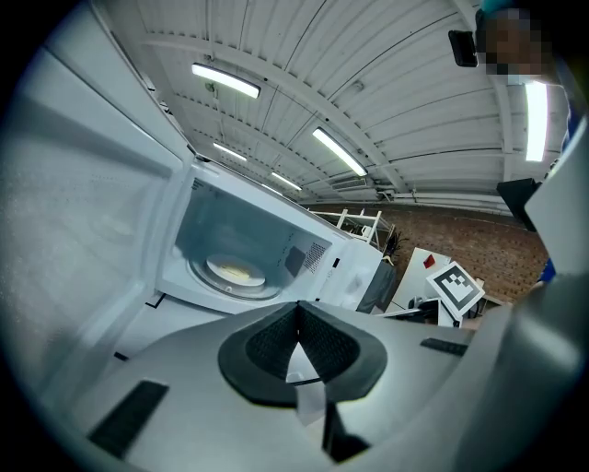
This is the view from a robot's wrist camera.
What is the depth value of the point at (364,234)? (Unit: m)
2.66

Compute the depth of the point at (372,118) in camera coordinates. (Unit: m)
1.49

Find which of the point at (329,182) and the point at (261,116) lies farther from the camera.
point at (329,182)

Distance from the point at (327,269) to the point at (261,116)? (Unit: m)
3.45

